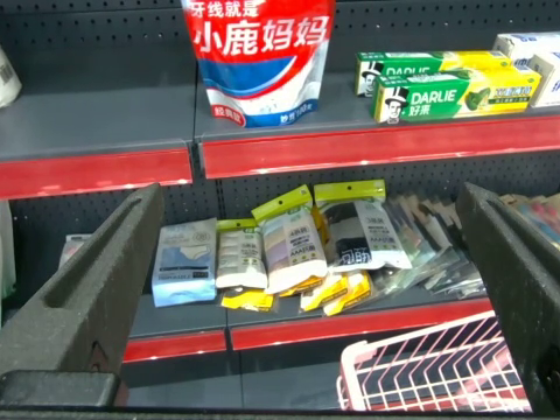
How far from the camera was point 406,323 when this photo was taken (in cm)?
77.4

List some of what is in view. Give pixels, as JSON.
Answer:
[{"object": "pink wire cart", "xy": [432, 362]}]

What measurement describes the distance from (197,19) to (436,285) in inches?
26.11

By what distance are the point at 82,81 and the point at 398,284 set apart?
63.0 centimetres

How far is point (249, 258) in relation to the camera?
2.544 ft

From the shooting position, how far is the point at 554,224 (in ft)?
2.952

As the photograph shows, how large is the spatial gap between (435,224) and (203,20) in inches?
26.36

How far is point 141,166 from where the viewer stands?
407mm

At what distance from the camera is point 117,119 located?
44.9 cm

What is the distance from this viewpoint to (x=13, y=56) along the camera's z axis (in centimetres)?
58.1

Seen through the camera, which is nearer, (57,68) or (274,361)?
(57,68)

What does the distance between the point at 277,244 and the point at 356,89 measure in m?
0.396

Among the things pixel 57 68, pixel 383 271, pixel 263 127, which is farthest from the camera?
pixel 383 271

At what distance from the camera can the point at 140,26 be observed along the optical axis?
0.597 m

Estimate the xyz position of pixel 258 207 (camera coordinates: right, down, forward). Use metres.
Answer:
(-0.046, -0.007, 0.848)

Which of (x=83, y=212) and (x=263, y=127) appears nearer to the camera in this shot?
(x=263, y=127)

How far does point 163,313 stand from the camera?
730 mm

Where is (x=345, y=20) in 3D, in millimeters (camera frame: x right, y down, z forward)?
(119, -340, 685)
